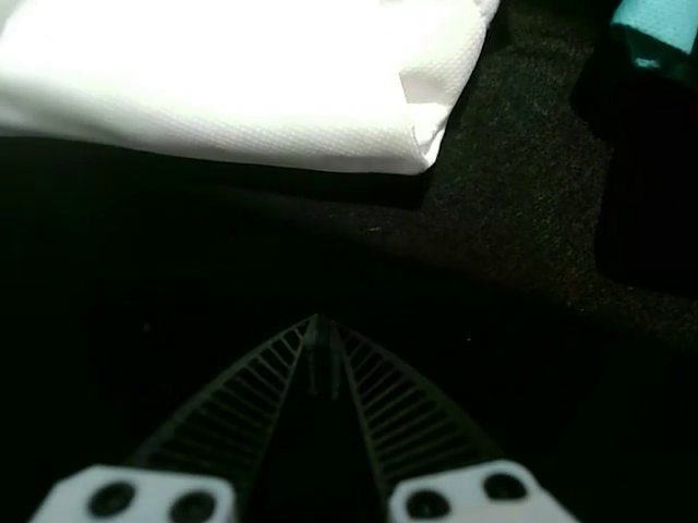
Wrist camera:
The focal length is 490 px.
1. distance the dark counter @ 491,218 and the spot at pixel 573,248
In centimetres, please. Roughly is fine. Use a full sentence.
The distance separating the dark counter @ 491,218 and the spot at pixel 573,248 is roughly 3cm.
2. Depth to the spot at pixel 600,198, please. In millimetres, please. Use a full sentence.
From the lens, the spot at pixel 600,198 is about 180mm away.
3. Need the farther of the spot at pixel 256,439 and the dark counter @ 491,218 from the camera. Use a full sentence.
Given the spot at pixel 256,439 and the dark counter @ 491,218, the farther one from the lens is the dark counter @ 491,218.
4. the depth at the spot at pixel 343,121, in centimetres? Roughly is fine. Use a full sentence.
The estimated depth of the spot at pixel 343,121 from the camera is 14cm.
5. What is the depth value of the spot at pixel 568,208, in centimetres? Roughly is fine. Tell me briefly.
The depth of the spot at pixel 568,208 is 18cm.
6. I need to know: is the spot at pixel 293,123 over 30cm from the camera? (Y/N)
N
